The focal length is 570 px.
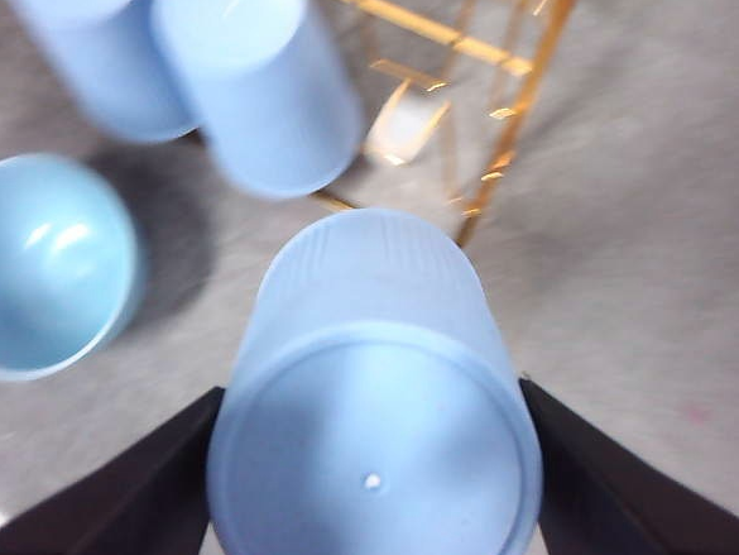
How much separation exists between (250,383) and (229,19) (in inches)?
6.62

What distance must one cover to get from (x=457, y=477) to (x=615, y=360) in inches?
10.29

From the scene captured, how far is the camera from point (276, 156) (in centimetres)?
26.7

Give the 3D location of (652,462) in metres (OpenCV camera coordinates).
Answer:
(0.154, 0.100, 0.313)

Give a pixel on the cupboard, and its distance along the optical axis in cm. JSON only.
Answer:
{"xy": [512, 104], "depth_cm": 34.2}

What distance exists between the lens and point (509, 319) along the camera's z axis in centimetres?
33.0

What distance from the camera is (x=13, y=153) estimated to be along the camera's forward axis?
371mm

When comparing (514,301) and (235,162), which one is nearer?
(235,162)

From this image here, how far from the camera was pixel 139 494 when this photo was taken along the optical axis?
3.26 inches

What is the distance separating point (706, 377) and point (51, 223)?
38.6 cm

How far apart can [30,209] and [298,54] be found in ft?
0.692

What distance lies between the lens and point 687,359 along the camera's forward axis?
318 millimetres

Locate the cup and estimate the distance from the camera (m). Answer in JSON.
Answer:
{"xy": [373, 407], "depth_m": 0.090}

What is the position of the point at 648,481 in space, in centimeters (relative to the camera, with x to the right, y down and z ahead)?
(4.0, 2.9, 8.2)

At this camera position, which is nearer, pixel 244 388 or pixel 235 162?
pixel 244 388

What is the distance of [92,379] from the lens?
349 millimetres

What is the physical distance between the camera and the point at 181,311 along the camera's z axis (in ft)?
1.145

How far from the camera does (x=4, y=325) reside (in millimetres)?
331
